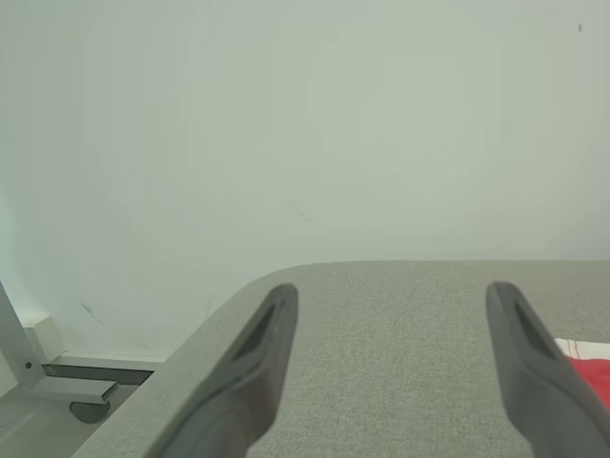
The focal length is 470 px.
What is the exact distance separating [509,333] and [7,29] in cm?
96.3

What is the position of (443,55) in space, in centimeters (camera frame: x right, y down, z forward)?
(18.1, -22.6, 61.6)

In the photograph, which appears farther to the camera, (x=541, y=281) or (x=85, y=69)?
(x=85, y=69)

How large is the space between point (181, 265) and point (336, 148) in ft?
1.18

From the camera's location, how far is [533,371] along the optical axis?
0.248 feet

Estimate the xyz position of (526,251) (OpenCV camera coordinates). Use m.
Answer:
(0.325, 0.031, 0.649)

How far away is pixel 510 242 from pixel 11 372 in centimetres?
96.2

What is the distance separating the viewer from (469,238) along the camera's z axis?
2.208 feet

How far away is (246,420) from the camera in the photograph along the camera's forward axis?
0.08 m

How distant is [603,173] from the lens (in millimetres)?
585

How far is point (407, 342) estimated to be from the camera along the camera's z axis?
0.37m

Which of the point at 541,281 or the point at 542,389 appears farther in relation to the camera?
the point at 541,281

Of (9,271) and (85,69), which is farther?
(9,271)

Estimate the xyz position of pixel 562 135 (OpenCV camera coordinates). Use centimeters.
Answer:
(34.1, -12.7, 59.0)

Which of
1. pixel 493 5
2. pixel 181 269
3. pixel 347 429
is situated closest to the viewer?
pixel 347 429

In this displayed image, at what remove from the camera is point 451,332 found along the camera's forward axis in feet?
1.21

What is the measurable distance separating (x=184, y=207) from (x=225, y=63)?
24.1 centimetres

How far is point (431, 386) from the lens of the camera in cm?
31.2

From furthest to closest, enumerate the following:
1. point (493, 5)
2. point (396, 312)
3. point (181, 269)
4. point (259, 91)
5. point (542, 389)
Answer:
point (181, 269) > point (259, 91) > point (493, 5) > point (396, 312) > point (542, 389)

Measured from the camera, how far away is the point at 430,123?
2.117 ft

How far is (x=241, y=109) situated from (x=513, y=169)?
40.5 cm

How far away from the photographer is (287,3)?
66.9 centimetres

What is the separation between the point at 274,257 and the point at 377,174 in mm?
225
